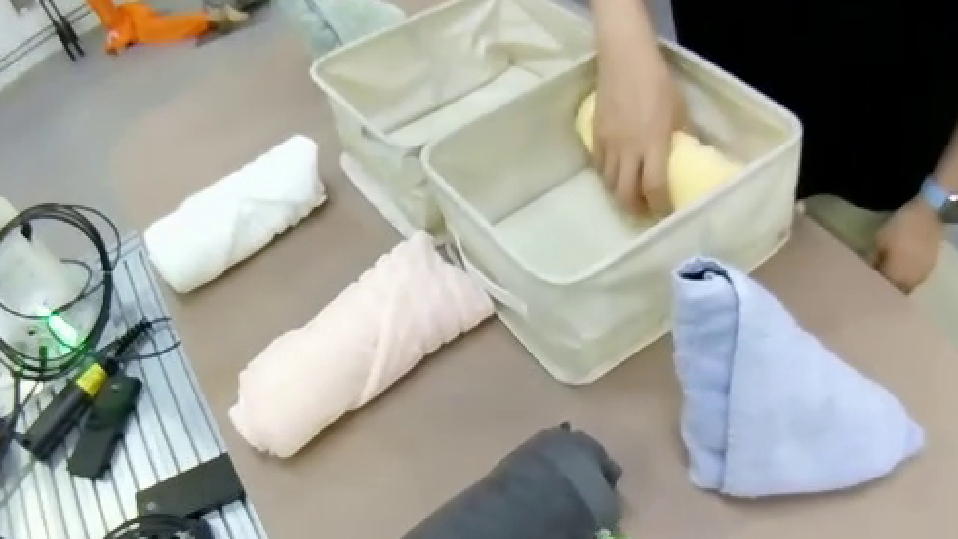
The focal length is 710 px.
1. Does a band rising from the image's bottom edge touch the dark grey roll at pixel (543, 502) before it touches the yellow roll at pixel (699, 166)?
yes
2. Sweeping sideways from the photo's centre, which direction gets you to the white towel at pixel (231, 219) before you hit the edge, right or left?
left
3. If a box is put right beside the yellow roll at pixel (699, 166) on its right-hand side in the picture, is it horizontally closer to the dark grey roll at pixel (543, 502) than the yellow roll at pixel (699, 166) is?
no
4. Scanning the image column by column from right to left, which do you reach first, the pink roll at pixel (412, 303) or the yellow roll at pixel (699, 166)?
the yellow roll
